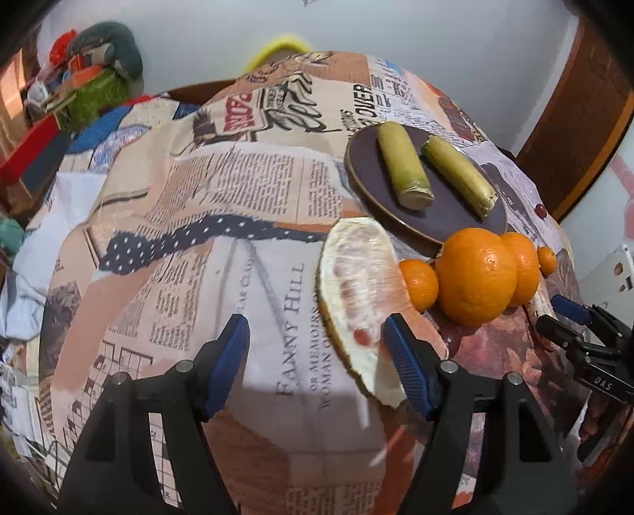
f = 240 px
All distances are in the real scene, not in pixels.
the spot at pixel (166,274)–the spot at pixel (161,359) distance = 5.5 centimetres
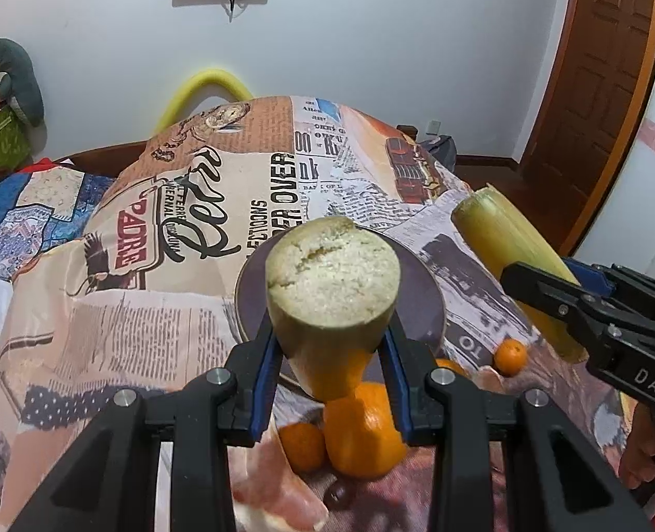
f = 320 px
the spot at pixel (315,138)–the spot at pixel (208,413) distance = 58.4 centimetres
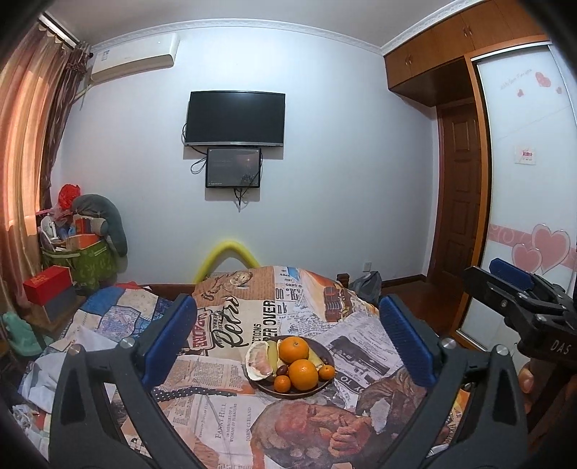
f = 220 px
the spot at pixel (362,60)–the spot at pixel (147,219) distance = 240.3 centimetres
